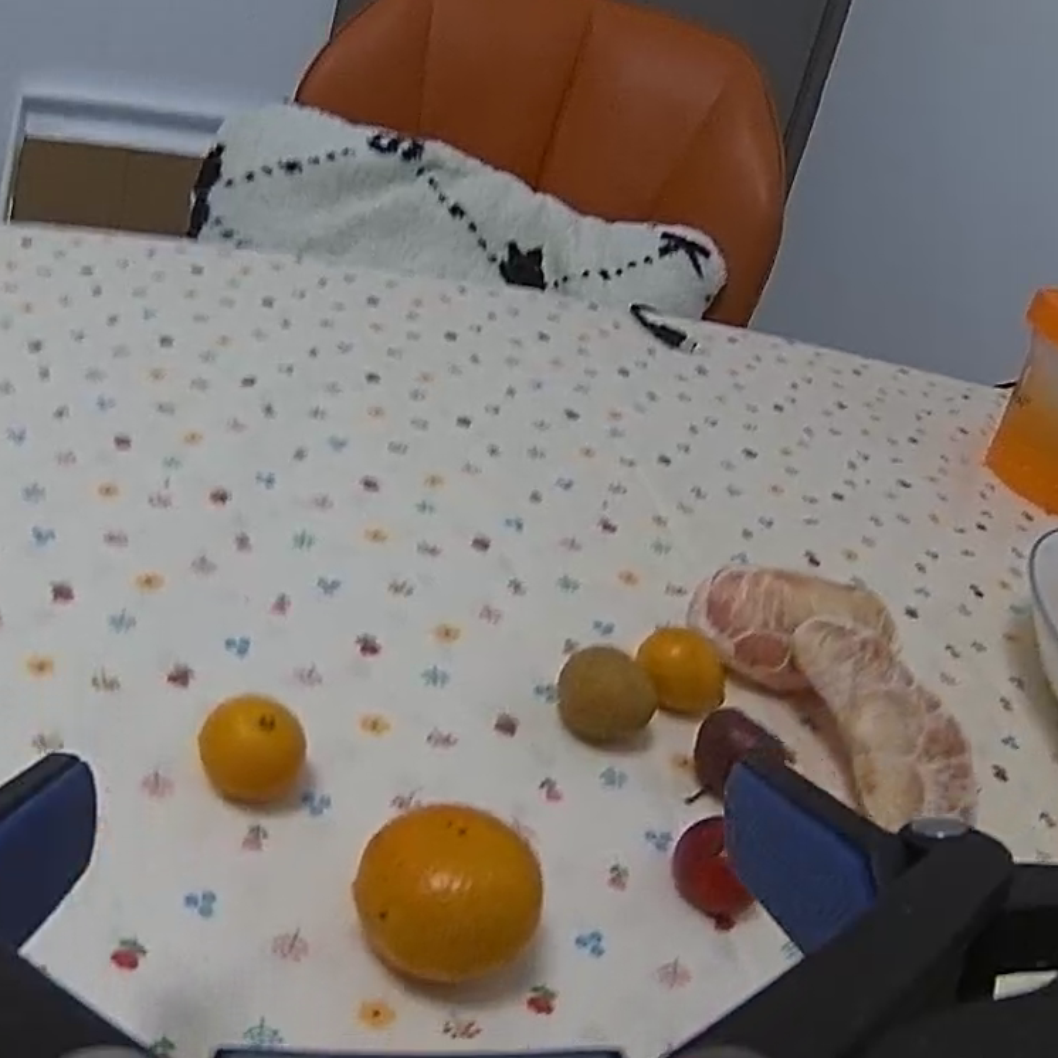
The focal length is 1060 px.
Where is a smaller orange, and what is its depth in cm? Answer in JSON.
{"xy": [253, 746], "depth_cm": 23.2}
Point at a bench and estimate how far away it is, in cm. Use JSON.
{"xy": [143, 477], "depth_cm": 34.4}
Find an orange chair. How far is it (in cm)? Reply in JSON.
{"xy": [548, 101], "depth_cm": 97.3}
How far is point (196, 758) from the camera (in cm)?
24.9
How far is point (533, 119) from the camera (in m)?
0.978
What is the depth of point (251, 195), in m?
0.869
